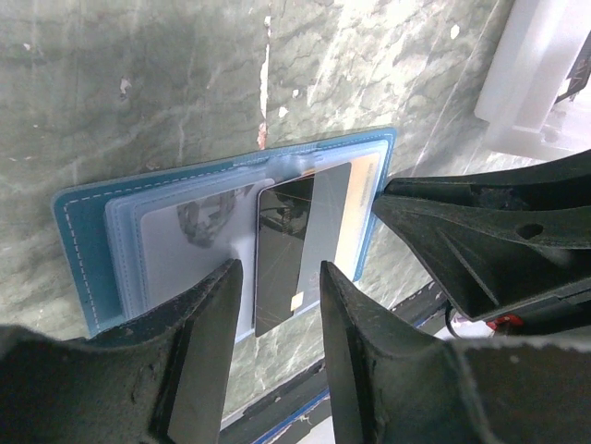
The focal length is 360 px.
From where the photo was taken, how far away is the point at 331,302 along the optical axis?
10.3cm

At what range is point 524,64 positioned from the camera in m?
0.188

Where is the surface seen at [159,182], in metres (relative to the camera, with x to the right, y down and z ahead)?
(-0.045, -0.014, 0.119)

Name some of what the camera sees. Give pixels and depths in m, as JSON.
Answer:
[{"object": "shallow white plastic tray", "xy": [545, 75], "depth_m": 0.187}, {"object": "grey-green marbled table", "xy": [139, 75], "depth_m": 0.103}, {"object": "flat light-blue stitched card holder", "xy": [88, 240], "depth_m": 0.116}]

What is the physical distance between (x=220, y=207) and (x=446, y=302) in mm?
366

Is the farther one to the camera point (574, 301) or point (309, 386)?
point (309, 386)

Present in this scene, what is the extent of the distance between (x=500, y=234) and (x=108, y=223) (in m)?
0.149

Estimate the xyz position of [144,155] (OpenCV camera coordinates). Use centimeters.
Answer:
(-4.8, -2.2, 11.5)

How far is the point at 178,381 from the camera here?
0.227ft

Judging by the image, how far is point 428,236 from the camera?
188 millimetres

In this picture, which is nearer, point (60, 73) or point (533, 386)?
point (533, 386)

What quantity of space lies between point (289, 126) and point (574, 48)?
0.154 meters

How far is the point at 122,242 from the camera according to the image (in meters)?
0.122

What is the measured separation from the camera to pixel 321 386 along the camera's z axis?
30.7cm

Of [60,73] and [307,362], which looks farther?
[307,362]

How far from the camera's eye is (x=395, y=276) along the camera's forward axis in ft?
0.972

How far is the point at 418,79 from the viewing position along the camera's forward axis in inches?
7.28

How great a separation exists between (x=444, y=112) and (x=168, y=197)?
17.2 centimetres
